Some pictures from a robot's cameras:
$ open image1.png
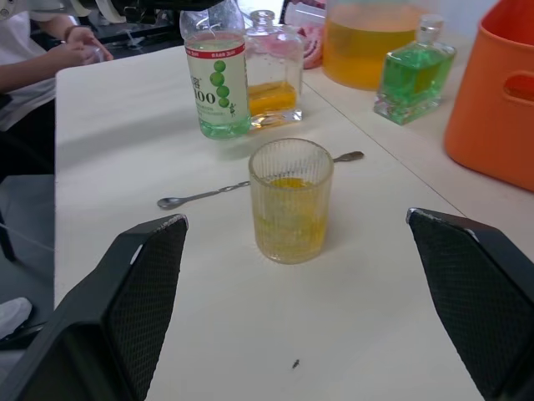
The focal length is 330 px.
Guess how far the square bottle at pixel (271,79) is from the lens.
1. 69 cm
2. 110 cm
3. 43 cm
3. 43 cm
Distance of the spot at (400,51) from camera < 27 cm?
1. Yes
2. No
2. No
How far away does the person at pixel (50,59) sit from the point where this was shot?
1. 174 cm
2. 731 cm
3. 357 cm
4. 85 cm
4. 85 cm
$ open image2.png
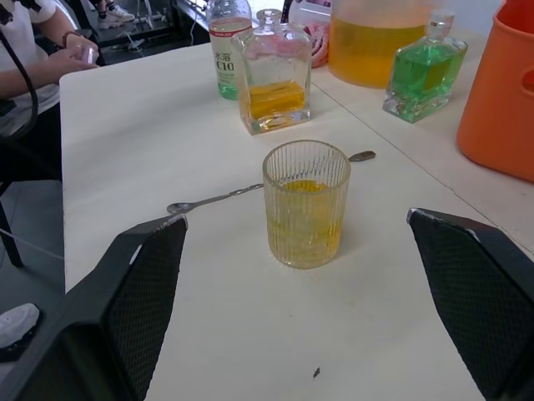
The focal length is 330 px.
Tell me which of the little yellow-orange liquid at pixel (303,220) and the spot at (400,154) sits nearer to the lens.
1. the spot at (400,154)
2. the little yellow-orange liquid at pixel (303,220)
2. the little yellow-orange liquid at pixel (303,220)
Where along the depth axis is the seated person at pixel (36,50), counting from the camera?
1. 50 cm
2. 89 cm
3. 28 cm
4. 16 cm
2. 89 cm
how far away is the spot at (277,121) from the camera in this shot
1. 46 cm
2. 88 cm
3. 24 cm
1. 46 cm
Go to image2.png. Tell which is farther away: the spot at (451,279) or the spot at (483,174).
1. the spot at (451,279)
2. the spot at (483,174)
2. the spot at (483,174)
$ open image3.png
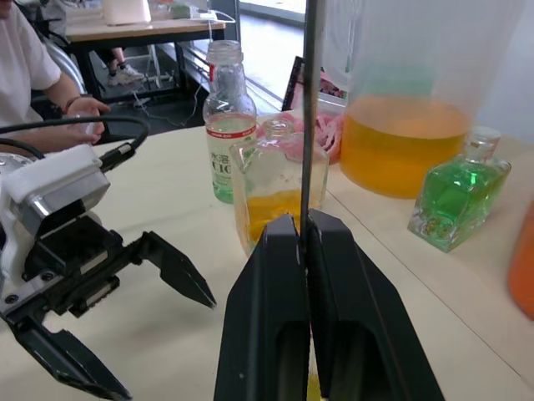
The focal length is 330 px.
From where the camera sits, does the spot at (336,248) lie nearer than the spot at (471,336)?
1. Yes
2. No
1. Yes
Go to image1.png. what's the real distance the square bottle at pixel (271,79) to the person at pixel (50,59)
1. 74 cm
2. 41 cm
1. 74 cm
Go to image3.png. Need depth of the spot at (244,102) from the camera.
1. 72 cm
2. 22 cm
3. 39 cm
3. 39 cm
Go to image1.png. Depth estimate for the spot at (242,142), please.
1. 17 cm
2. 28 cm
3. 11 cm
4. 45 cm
4. 45 cm
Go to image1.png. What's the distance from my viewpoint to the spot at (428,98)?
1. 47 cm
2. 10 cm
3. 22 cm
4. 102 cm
1. 47 cm
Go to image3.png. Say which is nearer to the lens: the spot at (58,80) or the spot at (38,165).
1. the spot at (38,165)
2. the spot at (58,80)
1. the spot at (38,165)
